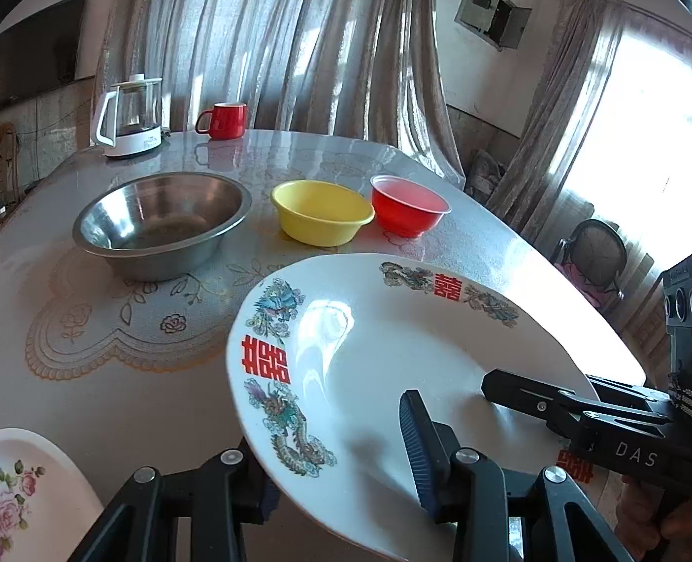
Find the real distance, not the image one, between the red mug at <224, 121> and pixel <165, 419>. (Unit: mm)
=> About 669 millimetres.
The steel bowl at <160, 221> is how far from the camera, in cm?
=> About 27.0 centimetres.
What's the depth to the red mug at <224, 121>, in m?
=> About 0.599 metres.
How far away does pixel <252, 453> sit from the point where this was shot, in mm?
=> About 73 millimetres.
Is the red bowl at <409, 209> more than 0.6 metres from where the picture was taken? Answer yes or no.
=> No.
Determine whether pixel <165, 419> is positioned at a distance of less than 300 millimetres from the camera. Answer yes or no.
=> Yes.
